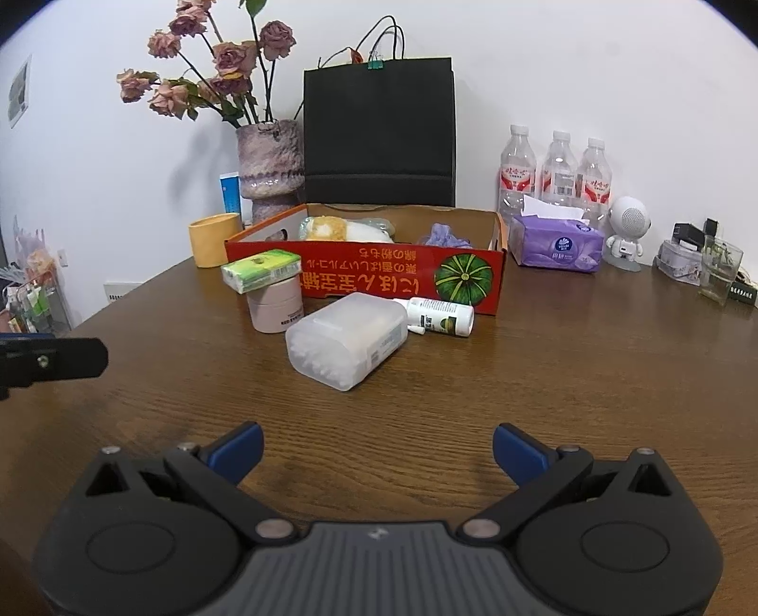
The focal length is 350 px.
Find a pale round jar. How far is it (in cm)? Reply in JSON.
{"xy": [277, 308], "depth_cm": 32.8}
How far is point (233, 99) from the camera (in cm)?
49.6
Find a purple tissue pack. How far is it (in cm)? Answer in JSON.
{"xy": [557, 244], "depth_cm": 46.6}
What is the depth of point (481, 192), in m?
0.61
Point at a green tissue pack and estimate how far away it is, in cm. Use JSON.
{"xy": [262, 270], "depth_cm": 29.9}
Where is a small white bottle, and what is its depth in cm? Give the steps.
Position in the image: (441, 316)
Edge pixels: (431, 332), (435, 299)
Size in pixels = sqrt((435 - 431)**2 + (332 - 299)**2) = 33 px
Physical size ~ 3.0 cm
Depth = focal length * physical size / size in pixels = 350 * 3.0 / 33 = 31.8 cm
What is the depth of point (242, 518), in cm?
5.8
